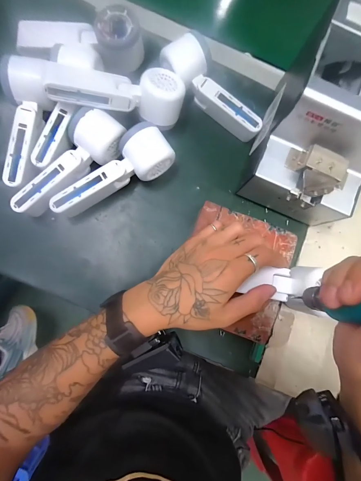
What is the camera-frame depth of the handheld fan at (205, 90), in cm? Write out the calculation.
Edge pixels: (174, 40), (247, 141)
Physical size across the view ≈ 17.0 cm
Apparent size = √((247 − 174)² + (141 − 40)²) = 125 px
Focal length ≈ 250 px
Distance from the camera = focal length × physical size ÷ apparent size = 250 × 17.0 ÷ 125 = 34.0 cm
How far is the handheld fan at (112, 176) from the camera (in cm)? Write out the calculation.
Edge pixels: (67, 217), (161, 133)
Physical size across the view ≈ 16.4 cm
Apparent size = √((161 − 67)² + (217 − 133)²) = 126 px
Distance from the camera = focal length × physical size ÷ apparent size = 250 × 16.4 ÷ 126 = 32.5 cm
